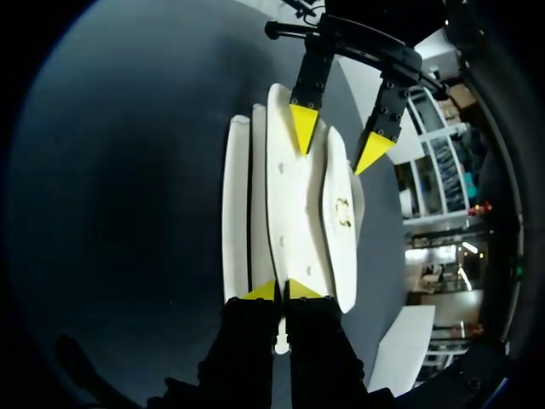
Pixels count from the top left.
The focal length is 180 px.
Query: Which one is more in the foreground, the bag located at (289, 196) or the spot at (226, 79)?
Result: the bag located at (289, 196)
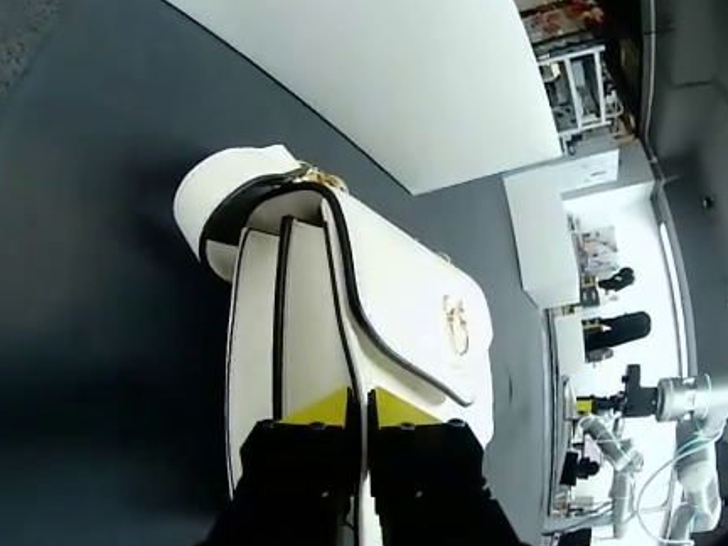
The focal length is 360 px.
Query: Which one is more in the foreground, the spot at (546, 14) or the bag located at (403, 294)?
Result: the bag located at (403, 294)
